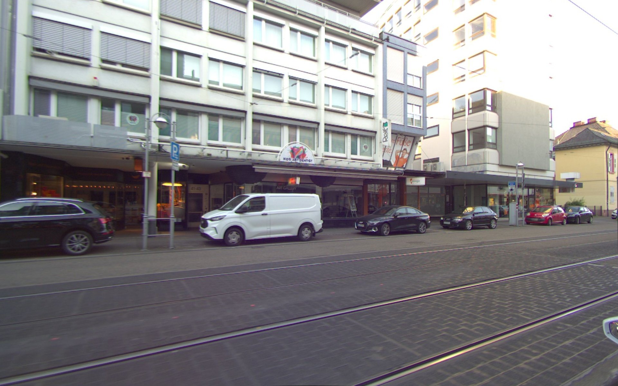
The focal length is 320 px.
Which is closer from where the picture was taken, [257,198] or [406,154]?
[257,198]

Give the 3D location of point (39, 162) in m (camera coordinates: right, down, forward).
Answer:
(-10.91, -1.27, 12.73)

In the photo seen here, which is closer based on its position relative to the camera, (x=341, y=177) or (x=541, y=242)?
(x=541, y=242)

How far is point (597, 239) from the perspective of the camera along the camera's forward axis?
40.6 feet

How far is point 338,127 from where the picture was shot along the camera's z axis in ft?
64.8

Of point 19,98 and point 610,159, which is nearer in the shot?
point 19,98

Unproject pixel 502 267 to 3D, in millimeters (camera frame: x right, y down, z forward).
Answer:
(4188, 1524, 6934)

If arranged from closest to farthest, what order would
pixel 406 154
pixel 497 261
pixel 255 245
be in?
pixel 497 261 → pixel 255 245 → pixel 406 154

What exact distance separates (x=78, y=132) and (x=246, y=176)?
23.0ft

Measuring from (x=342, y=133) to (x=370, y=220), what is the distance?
6.82m

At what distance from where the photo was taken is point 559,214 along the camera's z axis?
25.2 m

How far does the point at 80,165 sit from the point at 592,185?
53840 mm

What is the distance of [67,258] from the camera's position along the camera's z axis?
8.92m

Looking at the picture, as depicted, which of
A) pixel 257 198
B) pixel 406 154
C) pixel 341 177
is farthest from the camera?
pixel 406 154

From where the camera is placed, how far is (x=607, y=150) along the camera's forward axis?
41.1 meters

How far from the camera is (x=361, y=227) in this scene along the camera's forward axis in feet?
52.0

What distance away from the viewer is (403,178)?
71.8 feet

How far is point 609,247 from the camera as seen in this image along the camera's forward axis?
10.00 metres

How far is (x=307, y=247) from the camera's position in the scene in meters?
10.8

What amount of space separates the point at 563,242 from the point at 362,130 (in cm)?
1241

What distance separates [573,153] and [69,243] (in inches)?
2131

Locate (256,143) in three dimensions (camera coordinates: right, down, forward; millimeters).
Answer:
(-2999, -2722, 17238)

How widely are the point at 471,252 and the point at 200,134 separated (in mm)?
12785
